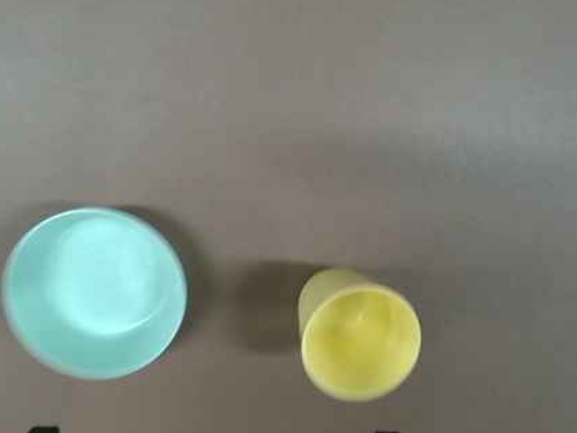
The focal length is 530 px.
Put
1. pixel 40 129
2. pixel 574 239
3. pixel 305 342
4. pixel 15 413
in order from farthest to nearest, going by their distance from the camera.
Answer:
pixel 574 239 → pixel 15 413 → pixel 40 129 → pixel 305 342

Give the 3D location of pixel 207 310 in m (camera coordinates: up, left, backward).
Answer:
(-0.073, 0.063, -0.402)

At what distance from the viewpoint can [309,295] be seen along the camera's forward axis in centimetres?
37.4

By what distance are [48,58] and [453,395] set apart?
0.405 meters

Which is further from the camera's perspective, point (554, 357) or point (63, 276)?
point (554, 357)

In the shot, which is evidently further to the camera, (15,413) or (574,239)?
(574,239)

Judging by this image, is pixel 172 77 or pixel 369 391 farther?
pixel 172 77

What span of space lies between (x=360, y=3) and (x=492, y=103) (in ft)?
0.395

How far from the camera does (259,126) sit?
0.384m

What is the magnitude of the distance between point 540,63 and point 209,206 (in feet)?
0.854

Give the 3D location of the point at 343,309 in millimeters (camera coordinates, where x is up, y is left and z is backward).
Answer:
(-73, -42, -412)

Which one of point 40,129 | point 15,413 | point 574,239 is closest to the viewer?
point 40,129

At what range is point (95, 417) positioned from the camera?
40.5 cm

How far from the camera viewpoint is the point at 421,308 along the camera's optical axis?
0.424m

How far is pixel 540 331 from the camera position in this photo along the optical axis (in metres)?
0.440

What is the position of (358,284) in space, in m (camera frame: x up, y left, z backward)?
(-0.043, -0.044, -0.336)

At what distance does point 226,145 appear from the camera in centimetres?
38.3

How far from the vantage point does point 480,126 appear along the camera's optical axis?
405 millimetres

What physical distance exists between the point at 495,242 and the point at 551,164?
0.231 ft

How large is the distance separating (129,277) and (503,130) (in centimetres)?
29.9

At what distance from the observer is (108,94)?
0.367 meters

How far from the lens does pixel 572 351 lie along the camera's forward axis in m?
0.447

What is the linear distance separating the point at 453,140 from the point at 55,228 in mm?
295
